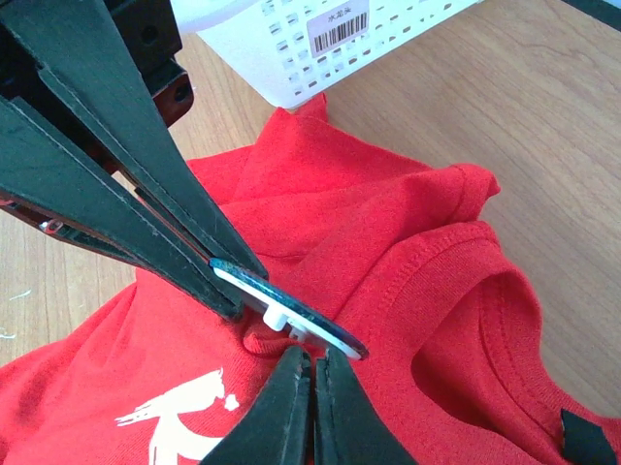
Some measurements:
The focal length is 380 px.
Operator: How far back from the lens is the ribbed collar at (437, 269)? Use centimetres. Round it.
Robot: 15 centimetres
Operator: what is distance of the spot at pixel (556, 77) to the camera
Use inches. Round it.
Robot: 9 inches
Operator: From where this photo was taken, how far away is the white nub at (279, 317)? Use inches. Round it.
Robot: 3 inches
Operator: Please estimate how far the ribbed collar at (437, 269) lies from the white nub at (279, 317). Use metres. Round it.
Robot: 0.08 metres
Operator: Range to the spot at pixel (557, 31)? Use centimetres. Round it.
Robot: 24 centimetres
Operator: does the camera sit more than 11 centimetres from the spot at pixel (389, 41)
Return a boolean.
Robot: true
